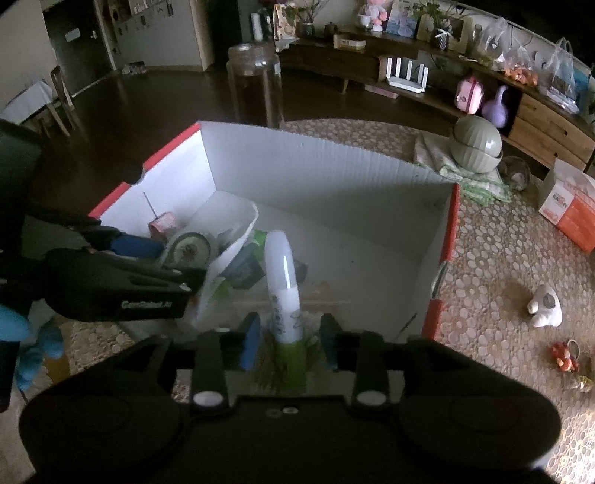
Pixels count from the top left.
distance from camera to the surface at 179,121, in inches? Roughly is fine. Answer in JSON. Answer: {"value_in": 66}
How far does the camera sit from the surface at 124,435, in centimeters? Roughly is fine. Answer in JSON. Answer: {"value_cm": 4}
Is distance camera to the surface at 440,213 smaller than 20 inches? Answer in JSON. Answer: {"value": true}
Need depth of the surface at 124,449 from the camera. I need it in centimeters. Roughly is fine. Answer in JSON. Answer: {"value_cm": 3}
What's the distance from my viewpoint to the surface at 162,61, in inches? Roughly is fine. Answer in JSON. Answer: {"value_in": 101}
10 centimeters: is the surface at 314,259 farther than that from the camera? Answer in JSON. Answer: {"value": true}
